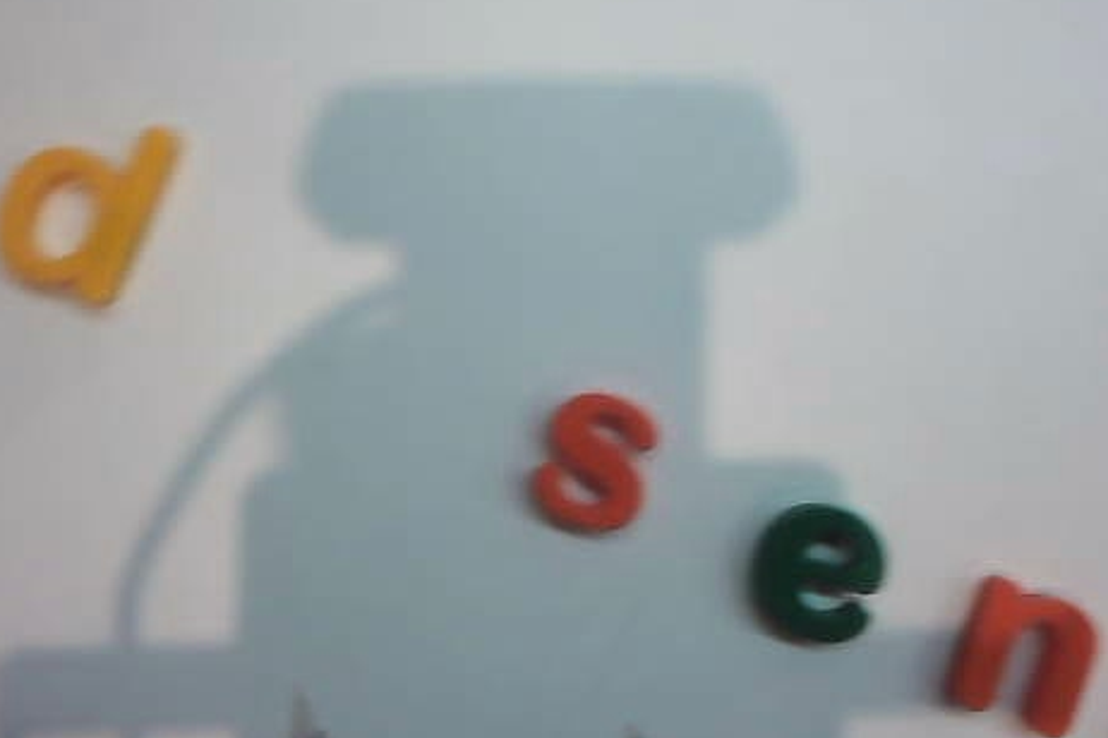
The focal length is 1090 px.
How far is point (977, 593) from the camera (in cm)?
19.7
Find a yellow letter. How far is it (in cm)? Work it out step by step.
Position in the image: (125, 192)
Edge pixels: (17, 172), (145, 226)
Apparent size = √((145 - 17)² + (226 - 172)²) = 139 px
Real size ≈ 2.3 cm
Distance from the camera = focal length × real size / apparent size = 1090 × 2.3 / 139 = 18.0 cm
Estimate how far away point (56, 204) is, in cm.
18.9
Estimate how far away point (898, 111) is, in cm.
19.8
